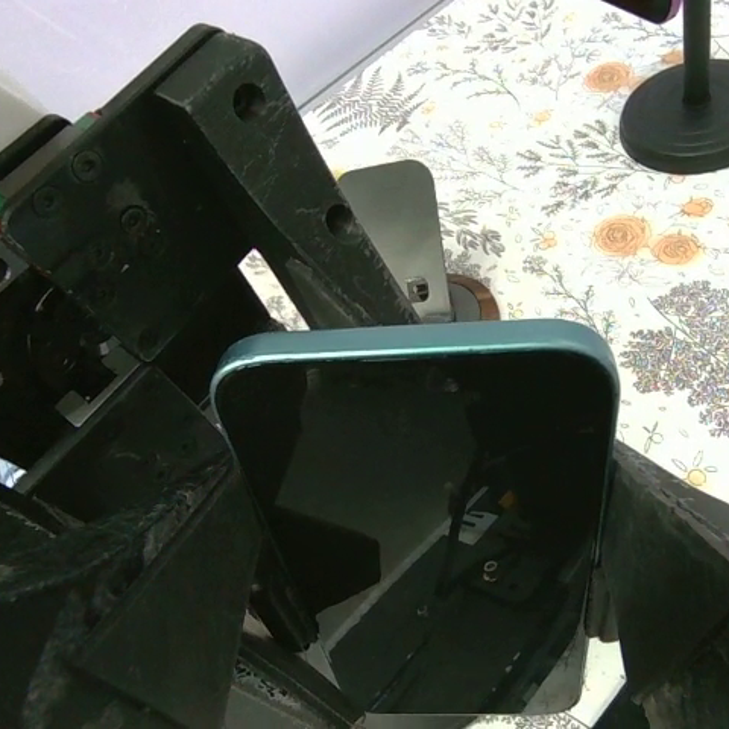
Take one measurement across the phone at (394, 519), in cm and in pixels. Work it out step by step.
Real size ~ 6.6 cm
Edges: (267, 522), (600, 515)
Apparent size = sqrt((600 - 267)**2 + (522 - 515)**2) = 333 px
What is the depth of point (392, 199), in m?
0.40
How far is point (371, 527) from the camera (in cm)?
13.3
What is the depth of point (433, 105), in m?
0.61
